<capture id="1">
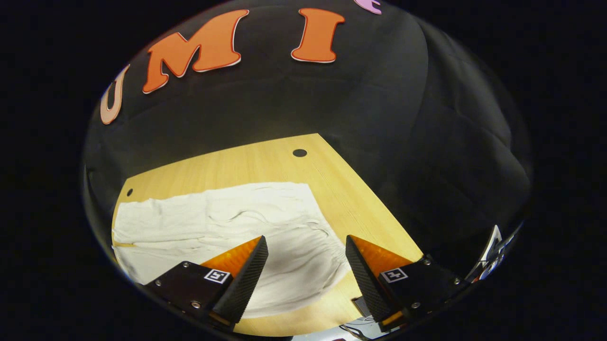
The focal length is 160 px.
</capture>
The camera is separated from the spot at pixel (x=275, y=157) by 54 cm.
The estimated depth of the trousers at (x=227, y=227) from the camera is 30 cm.
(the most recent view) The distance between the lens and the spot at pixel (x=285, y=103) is 52 cm.
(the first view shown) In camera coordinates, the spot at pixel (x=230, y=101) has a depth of 42 cm.
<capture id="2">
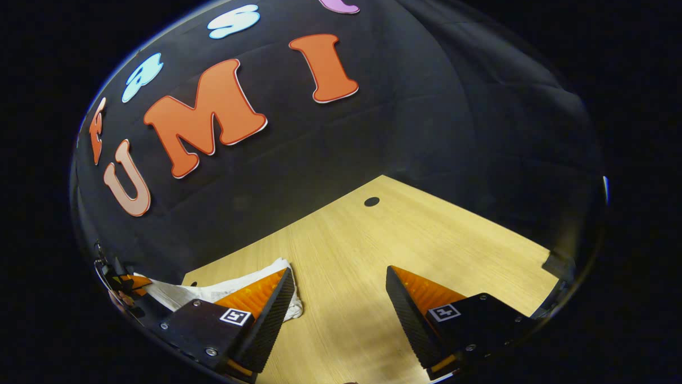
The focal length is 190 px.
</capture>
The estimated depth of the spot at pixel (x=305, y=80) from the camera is 44 cm.
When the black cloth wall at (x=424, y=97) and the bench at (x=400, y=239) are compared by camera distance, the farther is the black cloth wall.
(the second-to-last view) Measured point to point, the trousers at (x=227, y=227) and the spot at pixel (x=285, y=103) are 51 cm apart.
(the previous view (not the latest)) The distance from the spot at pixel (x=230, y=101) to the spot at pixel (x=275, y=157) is 29 cm.
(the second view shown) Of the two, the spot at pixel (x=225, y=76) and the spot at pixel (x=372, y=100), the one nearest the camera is the spot at pixel (x=225, y=76).
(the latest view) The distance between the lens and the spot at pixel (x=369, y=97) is 55 cm.
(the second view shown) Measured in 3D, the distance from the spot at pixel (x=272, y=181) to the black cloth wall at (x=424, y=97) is 64 cm.
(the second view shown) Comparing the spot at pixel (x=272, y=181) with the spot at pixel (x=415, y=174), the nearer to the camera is the spot at pixel (x=272, y=181).
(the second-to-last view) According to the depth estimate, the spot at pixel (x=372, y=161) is 77 cm from the camera.
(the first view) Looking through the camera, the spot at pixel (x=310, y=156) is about 56 cm away.
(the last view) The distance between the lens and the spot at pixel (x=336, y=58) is 43 cm.
